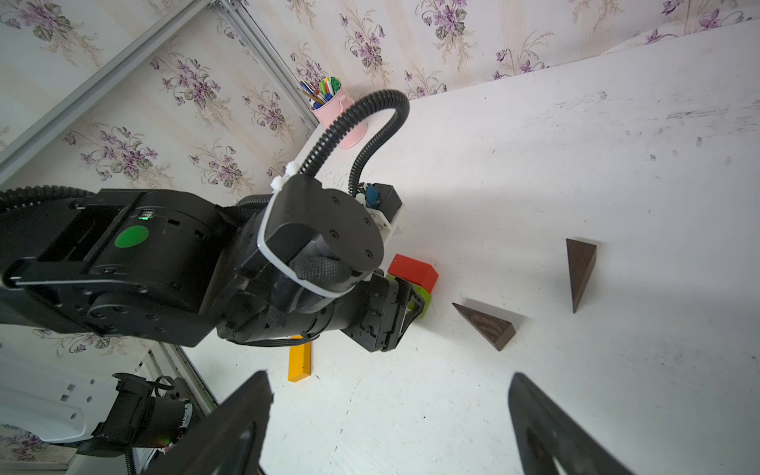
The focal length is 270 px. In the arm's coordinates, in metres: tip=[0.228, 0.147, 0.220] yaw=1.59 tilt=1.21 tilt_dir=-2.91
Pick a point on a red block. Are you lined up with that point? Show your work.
Red block: pixel (415, 271)
Where the gripper would land if lowered vertically: (501, 440)
Gap right in the picture ≈ -0.057 m
Gap up in the picture ≈ 0.167 m
Picture right, in the arm's axes = (cos(yaw), sin(yaw)) = (cos(1.59), sin(1.59)) = (-0.019, 1.000)
Picture up, in the arm's axes = (-sin(yaw), cos(yaw)) = (-1.000, -0.019)
Move = gap right · picture right + gap up · picture up = -0.057 · (-0.019, 1.000) + 0.167 · (-1.000, -0.019) = (-0.166, -0.060) m
New position = tip + move = (0.228, 0.147) + (-0.166, -0.060) = (0.062, 0.087) m
Distance to move = √((-0.166)² + (-0.060)²) = 0.177 m
Lined up (within 0.02 m)? 0.177 ≥ 0.02, so no
